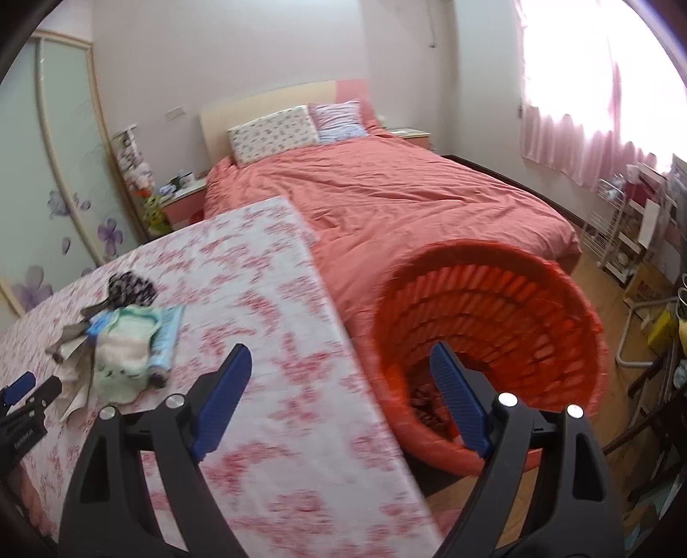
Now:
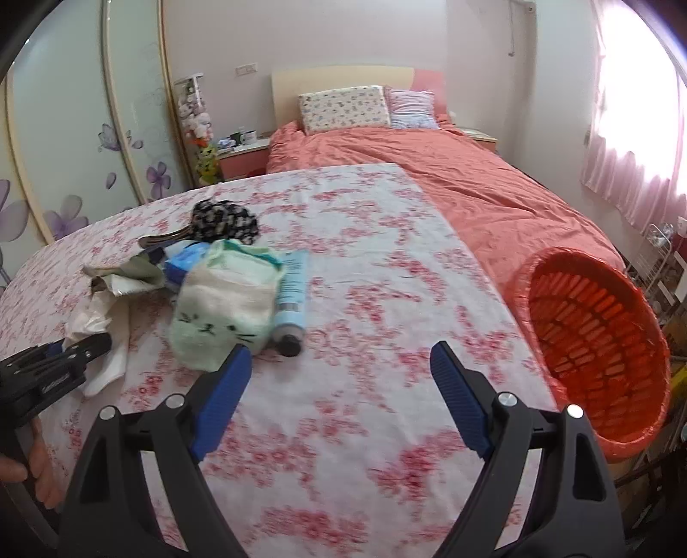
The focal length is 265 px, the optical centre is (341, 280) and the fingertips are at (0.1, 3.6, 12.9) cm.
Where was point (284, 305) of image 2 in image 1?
[154, 351]
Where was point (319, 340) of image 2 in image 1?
[180, 374]
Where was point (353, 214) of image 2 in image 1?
[224, 261]
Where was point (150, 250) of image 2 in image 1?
[83, 321]
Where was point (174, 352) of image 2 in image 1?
[99, 391]
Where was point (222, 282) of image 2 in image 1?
[115, 341]
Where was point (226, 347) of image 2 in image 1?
[123, 385]
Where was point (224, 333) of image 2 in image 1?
[119, 376]
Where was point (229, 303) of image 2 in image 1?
[119, 356]
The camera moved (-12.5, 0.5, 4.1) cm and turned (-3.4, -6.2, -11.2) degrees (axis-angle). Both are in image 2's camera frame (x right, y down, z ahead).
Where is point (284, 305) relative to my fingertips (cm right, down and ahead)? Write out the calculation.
Match in image 1: (154, 351)
Lens distortion: too large to triangulate
Estimated depth ≈ 17.8 cm
Right of the camera ≈ -4.0 cm
Down from the camera ≈ 1.7 cm
Offset = (right, down, depth) − fingertips = (-4.0, 1.7, 17.8) − (0.1, 3.6, 12.9) = (-4.1, -1.9, 4.9) cm
Between the fingers? no
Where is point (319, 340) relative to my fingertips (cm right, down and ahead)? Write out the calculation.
Match in image 1: (180, 374)
Lens distortion: too large to triangulate
Estimated depth ≈ 18.2 cm
Right of the camera = (x − centre x) × depth / focal length = (319 − 341) × 18.2 / 265 = -1.5 cm
Down from the camera = (y − centre y) × depth / focal length = (340 − 280) × 18.2 / 265 = 4.1 cm
Offset = (right, down, depth) − fingertips = (-1.5, 4.1, 18.2) − (0.1, 3.6, 12.9) = (-1.6, 0.5, 5.3) cm
Between the fingers? no
